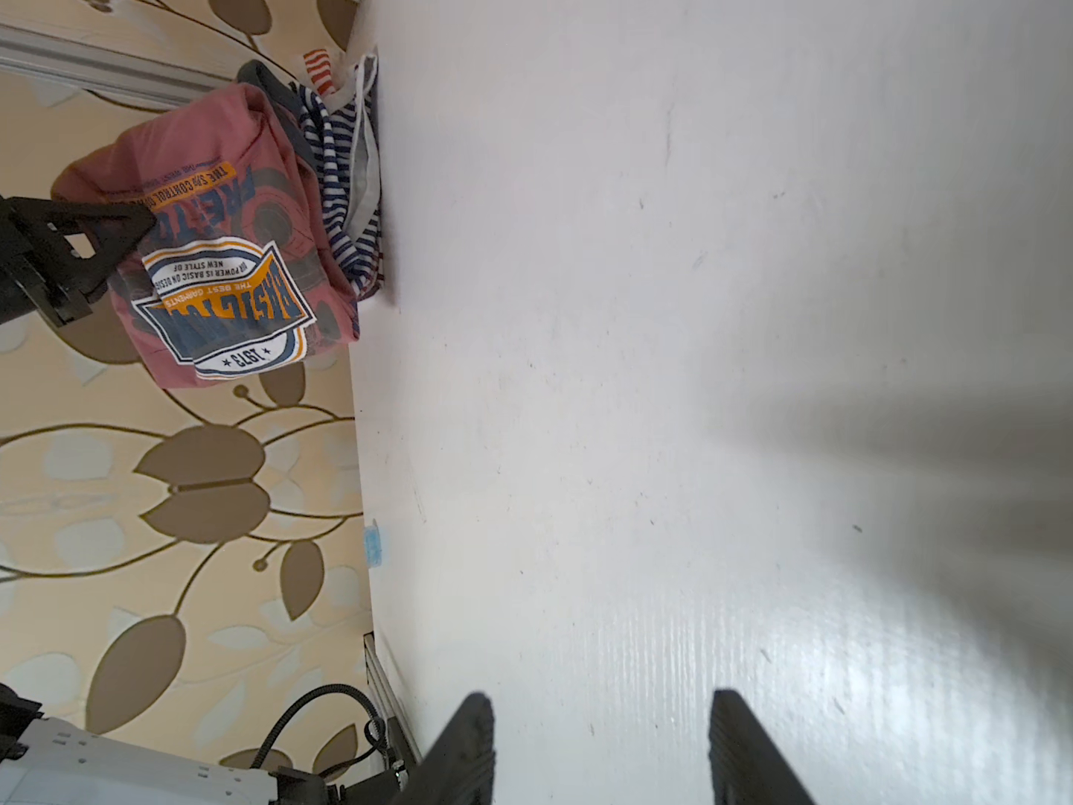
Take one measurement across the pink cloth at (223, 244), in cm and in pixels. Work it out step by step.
True size: about 20.0 cm
Endpoints: (112, 304), (319, 193)
Size in pixels = sqrt((319 - 112)^2 + (304 - 193)^2) = 235 px
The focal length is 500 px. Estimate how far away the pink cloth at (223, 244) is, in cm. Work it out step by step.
Distance = focal length * true size / size in pixels = 500 * 20.0 / 235 = 42.6 cm
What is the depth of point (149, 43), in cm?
57.1
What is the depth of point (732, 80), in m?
0.13
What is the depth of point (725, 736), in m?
0.09
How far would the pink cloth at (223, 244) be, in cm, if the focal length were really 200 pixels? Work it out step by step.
Distance = focal length * true size / size in pixels = 200 * 20.0 / 235 = 17.0 cm
